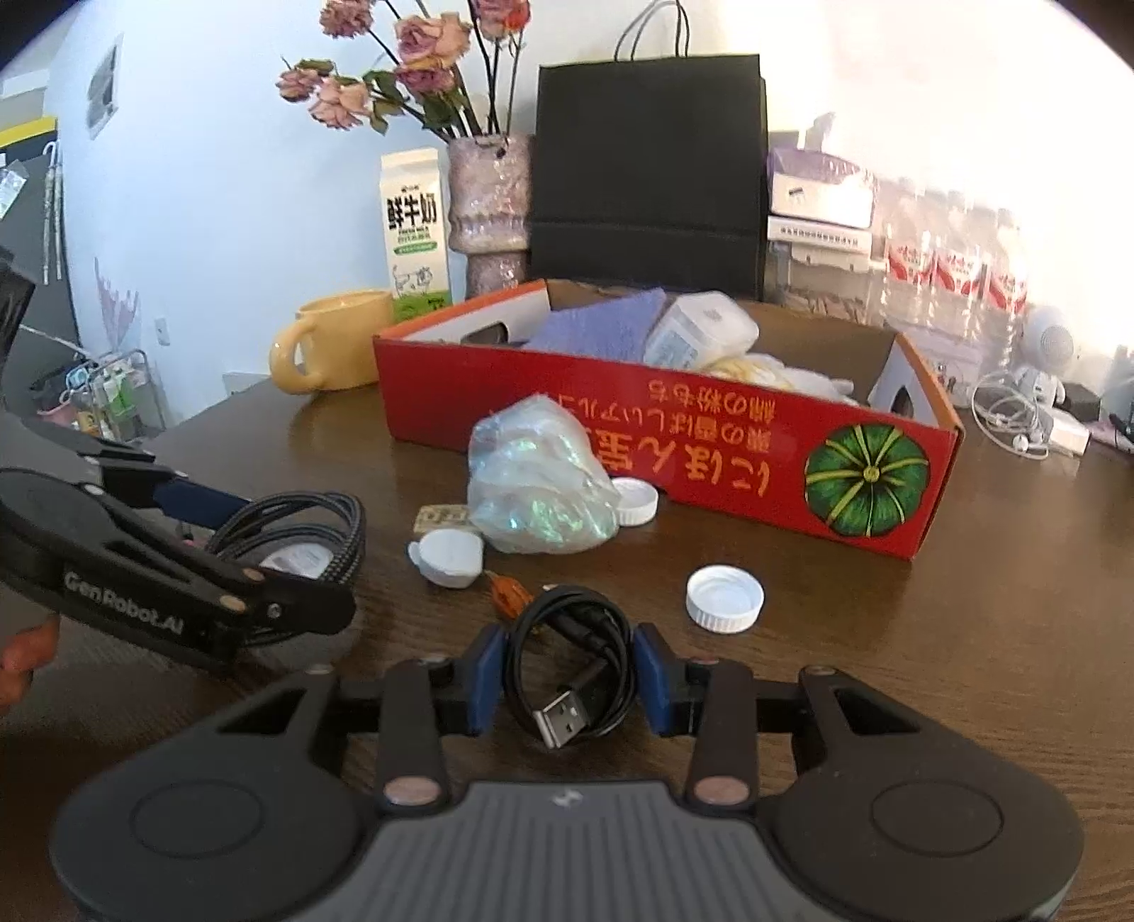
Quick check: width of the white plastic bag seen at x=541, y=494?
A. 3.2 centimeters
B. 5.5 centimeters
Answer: B
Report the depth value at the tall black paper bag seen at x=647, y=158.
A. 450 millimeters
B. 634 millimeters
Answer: A
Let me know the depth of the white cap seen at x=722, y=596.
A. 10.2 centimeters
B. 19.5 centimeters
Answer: B
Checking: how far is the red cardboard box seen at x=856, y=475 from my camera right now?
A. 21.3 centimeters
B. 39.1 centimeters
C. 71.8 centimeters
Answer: A
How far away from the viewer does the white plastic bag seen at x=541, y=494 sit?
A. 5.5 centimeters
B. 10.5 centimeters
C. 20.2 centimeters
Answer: C
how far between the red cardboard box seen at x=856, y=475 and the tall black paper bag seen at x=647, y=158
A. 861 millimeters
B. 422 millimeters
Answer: B
